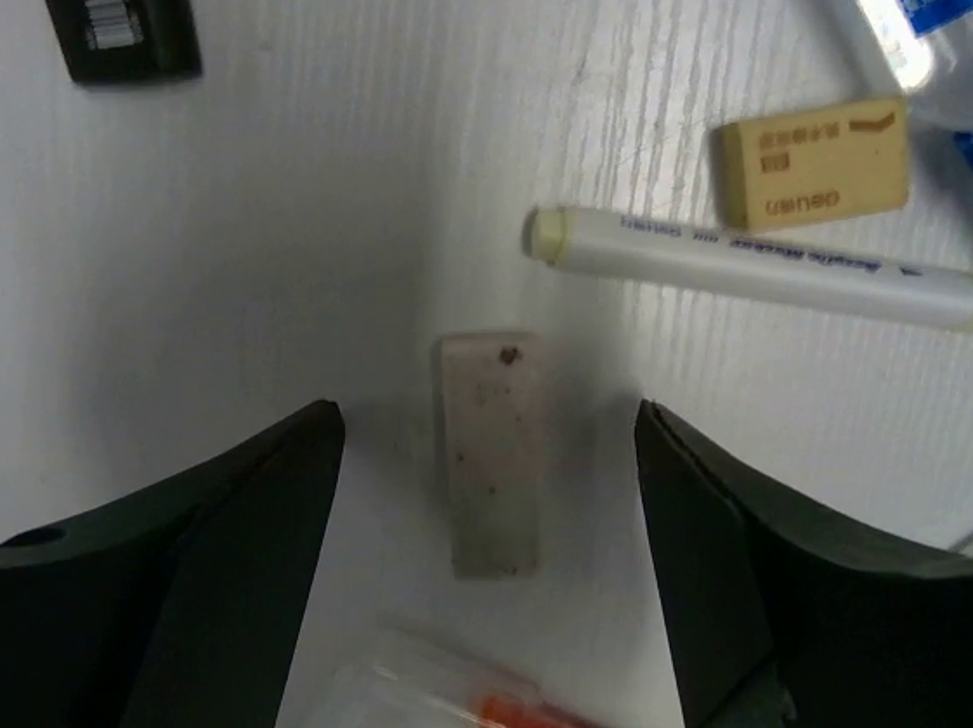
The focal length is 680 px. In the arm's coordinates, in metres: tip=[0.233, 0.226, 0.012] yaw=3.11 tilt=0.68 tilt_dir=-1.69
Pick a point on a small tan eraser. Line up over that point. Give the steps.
Small tan eraser: pixel (824, 165)
Spot straight below the gripper: (486, 416)
Gap right in the image ~ 0.065 m
Gap up in the image ~ 0.054 m
Image right, in the arm's axes = (cos(yaw), sin(yaw)) = (cos(3.11), sin(3.11)) = (-1.000, 0.032)
Image up, in the arm's axes = (-sin(yaw), cos(yaw)) = (-0.032, -1.000)
Move = gap right * image right + gap up * image up = 0.065 * (-1.000, 0.032) + 0.054 * (-0.032, -1.000) = (-0.067, -0.052) m
Goal = tip + move = (0.233, 0.226) + (-0.067, -0.052) = (0.166, 0.174) m
Length of the move = sqrt((-0.067)**2 + (-0.052)**2) = 0.085 m
Lined up before moving (within 0.02 m)? 0.085 >= 0.02, so no
